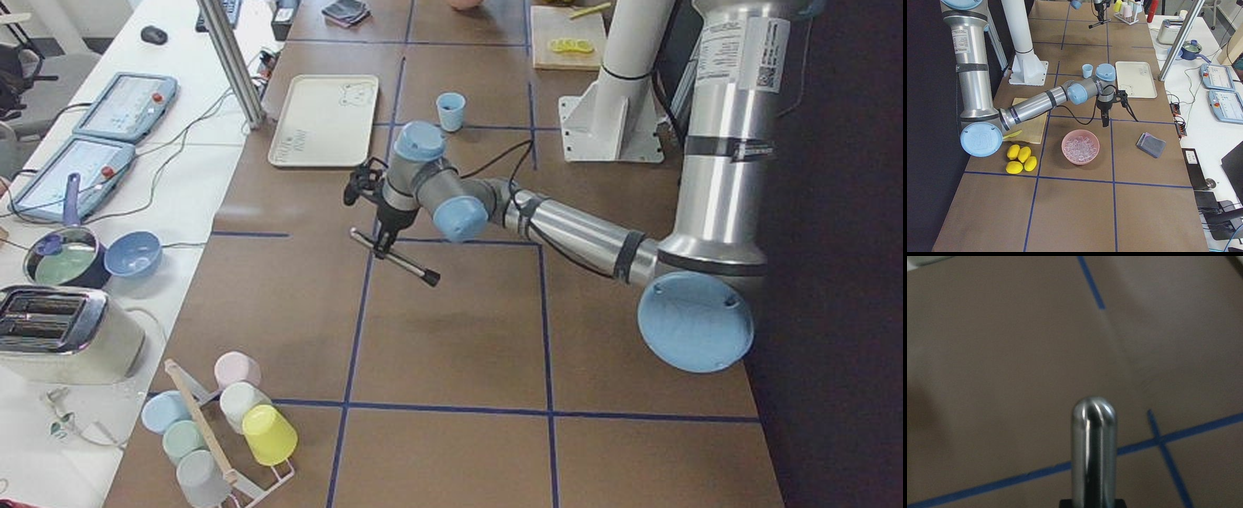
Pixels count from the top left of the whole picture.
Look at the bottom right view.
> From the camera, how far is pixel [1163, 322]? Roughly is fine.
36 centimeters.
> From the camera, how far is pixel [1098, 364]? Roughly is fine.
35 centimeters.
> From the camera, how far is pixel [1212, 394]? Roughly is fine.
31 centimeters.
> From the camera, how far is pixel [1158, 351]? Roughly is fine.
34 centimeters.
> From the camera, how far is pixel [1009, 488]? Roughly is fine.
30 centimeters.
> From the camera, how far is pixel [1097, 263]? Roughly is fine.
43 centimeters.
